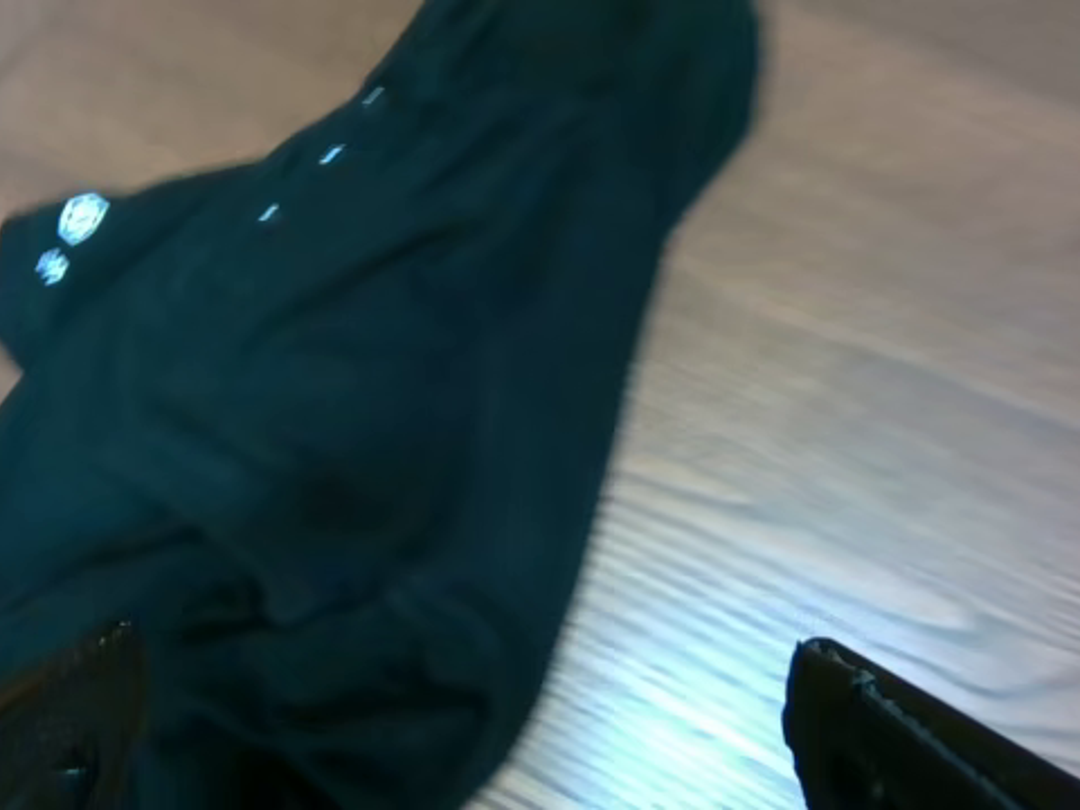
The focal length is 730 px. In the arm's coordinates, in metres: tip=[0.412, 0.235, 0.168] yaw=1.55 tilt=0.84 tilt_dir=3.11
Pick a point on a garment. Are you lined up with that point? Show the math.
Garment: at (277, 473)
Spot straight below the gripper: (463, 686)
Gap right in the picture ≈ -0.067 m
Gap up in the picture ≈ 0.071 m
Picture right, in the arm's axes = (cos(yaw), sin(yaw)) = (cos(1.55), sin(1.55)) = (0.021, 1.000)
Picture up, in the arm's axes = (-sin(yaw), cos(yaw)) = (-1.000, 0.021)
Move = gap right × picture right + gap up × picture up = -0.067 × (0.021, 1.000) + 0.071 × (-1.000, 0.021) = (-0.072, -0.066) m
New position = tip + move = (0.412, 0.235) + (-0.072, -0.066) = (0.340, 0.169) m
Length of the move = √((-0.072)² + (-0.066)²) = 0.098 m
Lined up (within 0.02 m)? 0.098 ≥ 0.02, so no
